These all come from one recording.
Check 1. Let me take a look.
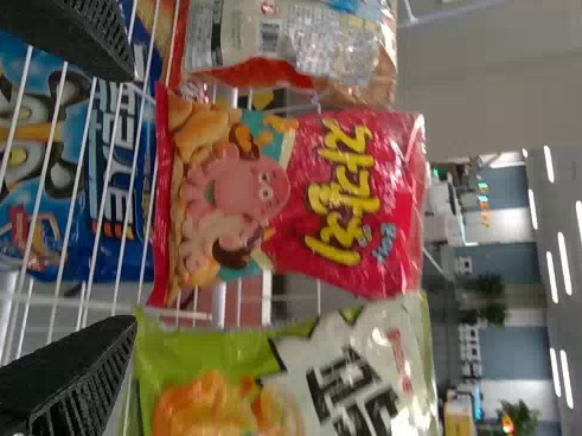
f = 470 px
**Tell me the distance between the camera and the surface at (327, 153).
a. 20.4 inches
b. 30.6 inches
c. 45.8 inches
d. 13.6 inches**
d.

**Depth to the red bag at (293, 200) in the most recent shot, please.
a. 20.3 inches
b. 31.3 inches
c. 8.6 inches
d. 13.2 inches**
d.

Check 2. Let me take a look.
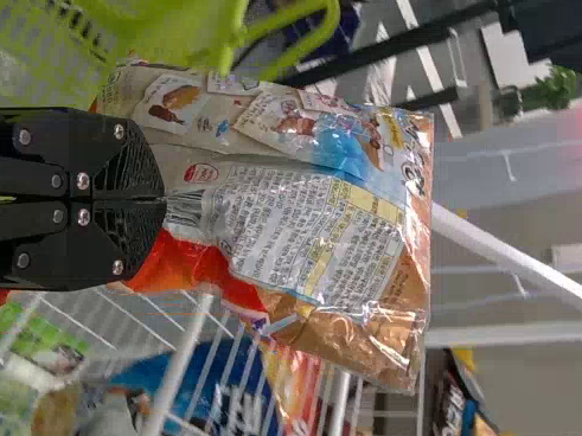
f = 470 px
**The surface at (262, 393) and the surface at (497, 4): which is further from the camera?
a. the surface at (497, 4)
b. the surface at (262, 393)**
a.

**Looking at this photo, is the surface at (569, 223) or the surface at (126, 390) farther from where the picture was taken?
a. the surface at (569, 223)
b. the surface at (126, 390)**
a.

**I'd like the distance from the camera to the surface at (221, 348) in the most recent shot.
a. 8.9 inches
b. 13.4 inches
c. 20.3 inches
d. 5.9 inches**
c.

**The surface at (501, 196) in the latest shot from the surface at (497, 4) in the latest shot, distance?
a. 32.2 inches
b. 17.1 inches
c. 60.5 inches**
a.

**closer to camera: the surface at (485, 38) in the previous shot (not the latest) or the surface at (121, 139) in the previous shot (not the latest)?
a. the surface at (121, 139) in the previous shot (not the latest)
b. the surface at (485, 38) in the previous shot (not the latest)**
a.

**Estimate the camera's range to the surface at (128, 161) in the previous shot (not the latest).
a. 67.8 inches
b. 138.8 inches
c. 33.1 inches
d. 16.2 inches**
d.

